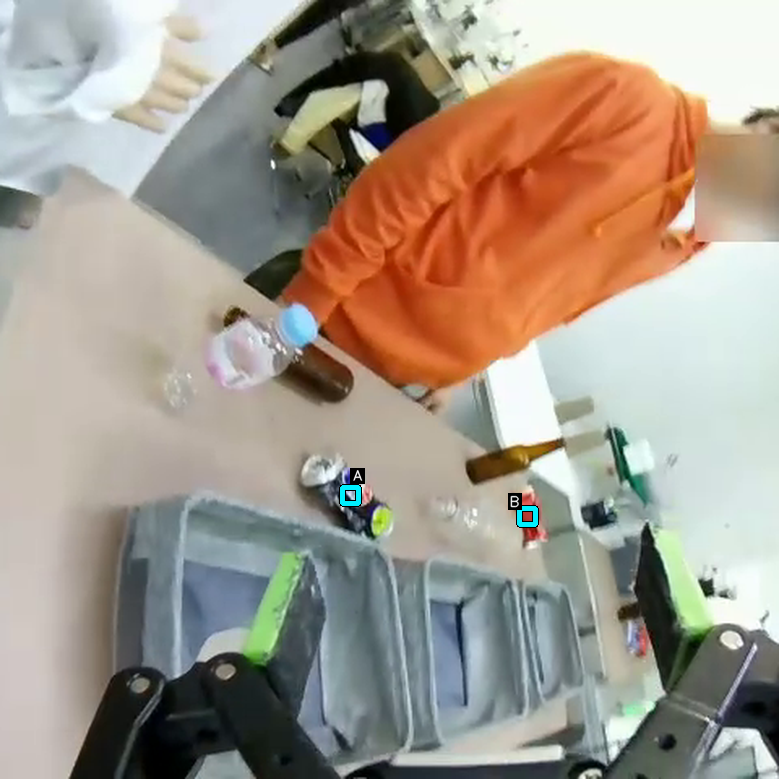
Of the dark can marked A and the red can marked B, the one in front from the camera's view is the dark can.
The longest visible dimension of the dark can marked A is 13.5 cm.
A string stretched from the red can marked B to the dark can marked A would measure 69.3 cm.
